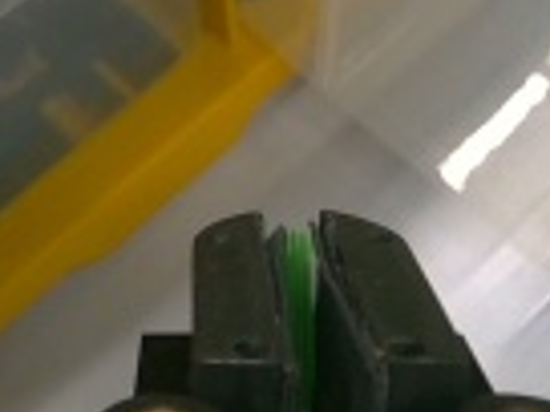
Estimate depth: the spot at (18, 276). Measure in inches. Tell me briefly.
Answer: The spot at (18, 276) sits about 7.6 in away.
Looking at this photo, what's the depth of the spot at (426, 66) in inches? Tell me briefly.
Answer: About 6.6 in from the camera.
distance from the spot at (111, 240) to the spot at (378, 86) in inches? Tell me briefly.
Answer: Looks like 2.9 in.
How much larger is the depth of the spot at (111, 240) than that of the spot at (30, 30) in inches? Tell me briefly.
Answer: Just about 1.6 in.
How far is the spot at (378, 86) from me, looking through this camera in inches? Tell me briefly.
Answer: Maybe 7.4 in.
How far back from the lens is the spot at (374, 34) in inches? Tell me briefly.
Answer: 6.8 in, roughly.
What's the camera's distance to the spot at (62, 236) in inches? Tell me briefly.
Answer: Close to 7.8 in.
